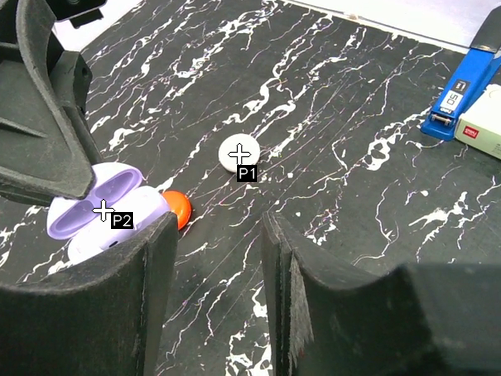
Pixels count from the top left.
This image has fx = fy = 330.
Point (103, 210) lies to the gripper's left.
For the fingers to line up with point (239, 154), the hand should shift 15 mm to the right.
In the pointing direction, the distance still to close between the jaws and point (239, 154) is 186 mm.
